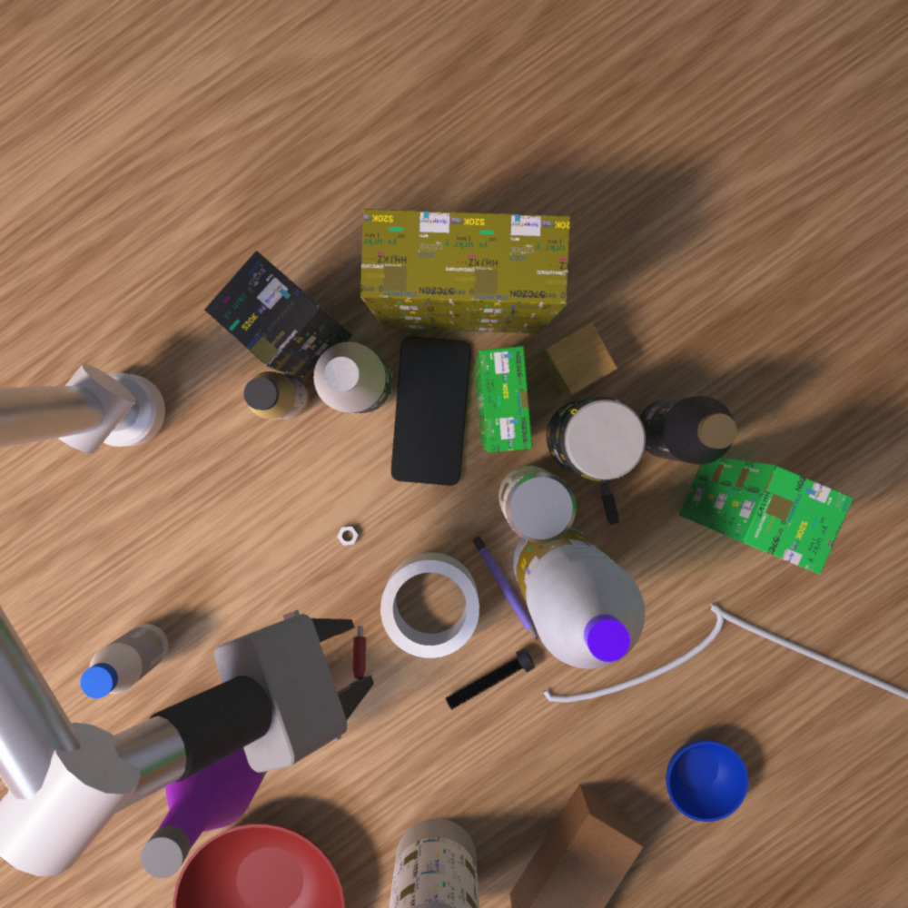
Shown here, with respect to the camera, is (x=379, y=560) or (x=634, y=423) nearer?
(x=634, y=423)

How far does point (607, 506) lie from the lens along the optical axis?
0.87 m

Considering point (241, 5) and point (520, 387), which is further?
point (241, 5)

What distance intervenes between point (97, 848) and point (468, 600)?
0.50 metres

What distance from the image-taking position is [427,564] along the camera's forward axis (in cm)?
83.3

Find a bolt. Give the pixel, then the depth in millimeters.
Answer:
(491, 678), 869 millimeters

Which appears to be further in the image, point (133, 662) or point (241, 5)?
point (241, 5)

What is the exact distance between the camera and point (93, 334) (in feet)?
2.86

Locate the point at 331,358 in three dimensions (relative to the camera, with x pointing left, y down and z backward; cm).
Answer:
(11.0, -8.6, -73.7)

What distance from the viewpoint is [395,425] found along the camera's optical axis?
86.7 centimetres

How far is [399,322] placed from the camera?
2.671 feet

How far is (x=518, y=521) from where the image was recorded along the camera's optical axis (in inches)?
29.80

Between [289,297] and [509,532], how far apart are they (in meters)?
0.36

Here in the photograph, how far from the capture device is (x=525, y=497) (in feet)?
2.48

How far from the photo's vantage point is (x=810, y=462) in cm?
87.7

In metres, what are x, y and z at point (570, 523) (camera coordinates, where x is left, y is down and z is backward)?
(-0.108, 0.065, -0.759)

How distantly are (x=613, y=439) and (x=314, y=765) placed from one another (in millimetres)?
486

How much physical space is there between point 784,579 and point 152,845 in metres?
0.66
